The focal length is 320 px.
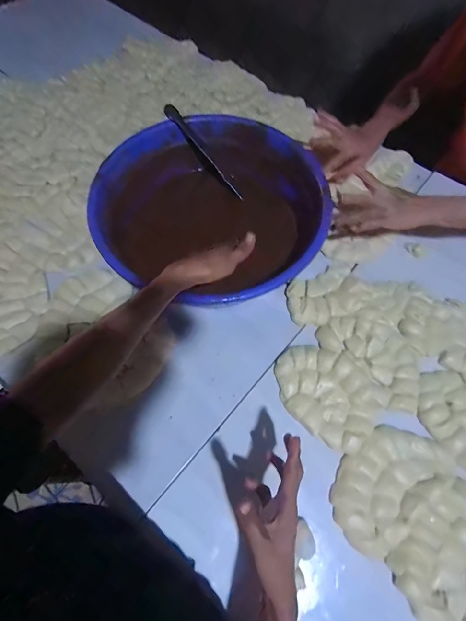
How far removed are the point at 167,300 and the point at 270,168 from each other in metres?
0.433

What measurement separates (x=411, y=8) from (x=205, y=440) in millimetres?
1222

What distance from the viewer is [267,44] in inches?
39.53

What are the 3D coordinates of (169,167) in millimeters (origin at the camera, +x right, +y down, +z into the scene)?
(-136, -307, 678)

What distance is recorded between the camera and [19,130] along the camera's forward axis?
81.3cm

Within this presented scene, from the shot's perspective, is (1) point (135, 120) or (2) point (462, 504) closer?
(2) point (462, 504)

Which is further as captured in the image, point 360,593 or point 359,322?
point 359,322

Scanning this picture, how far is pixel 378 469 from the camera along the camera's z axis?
1.656 ft

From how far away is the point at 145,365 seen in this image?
557mm

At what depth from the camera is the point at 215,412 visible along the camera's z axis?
0.553 meters

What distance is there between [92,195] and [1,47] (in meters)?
1.140

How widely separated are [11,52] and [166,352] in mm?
1440

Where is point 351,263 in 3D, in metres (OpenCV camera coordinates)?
(0.252, -0.099, 0.671)

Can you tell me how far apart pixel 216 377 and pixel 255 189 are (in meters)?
0.426

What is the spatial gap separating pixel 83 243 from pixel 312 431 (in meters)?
0.576

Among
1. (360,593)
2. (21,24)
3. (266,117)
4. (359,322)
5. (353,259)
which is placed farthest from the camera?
(21,24)

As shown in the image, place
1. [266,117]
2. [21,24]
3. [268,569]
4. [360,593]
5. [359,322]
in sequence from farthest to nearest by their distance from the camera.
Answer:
[21,24]
[266,117]
[359,322]
[360,593]
[268,569]

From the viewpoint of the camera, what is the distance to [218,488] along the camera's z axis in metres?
0.511

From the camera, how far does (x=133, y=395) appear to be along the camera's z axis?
54.5 cm

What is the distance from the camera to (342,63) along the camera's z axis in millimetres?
1019

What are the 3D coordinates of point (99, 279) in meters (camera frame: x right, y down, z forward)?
(-0.267, -0.062, 0.630)

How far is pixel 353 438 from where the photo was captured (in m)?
0.523

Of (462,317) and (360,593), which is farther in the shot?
(462,317)
